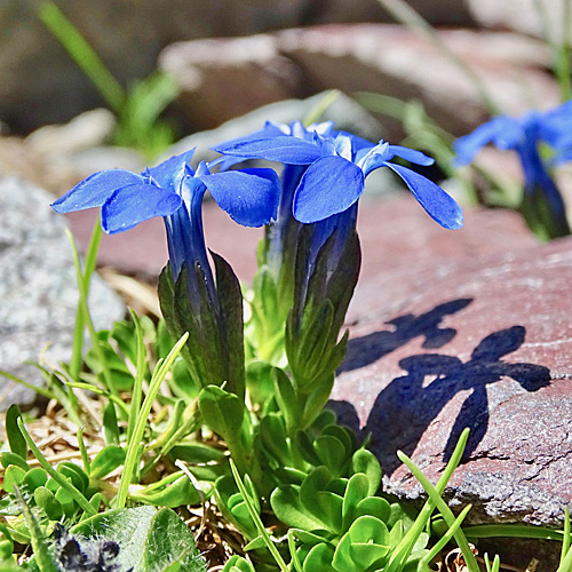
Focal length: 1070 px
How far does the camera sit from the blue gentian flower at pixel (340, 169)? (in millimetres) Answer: It's about 100 millimetres away.
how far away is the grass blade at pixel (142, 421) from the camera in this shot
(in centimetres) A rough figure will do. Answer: I'd estimate 10 centimetres.
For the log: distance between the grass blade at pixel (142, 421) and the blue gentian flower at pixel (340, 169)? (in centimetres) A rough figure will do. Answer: 3 centimetres
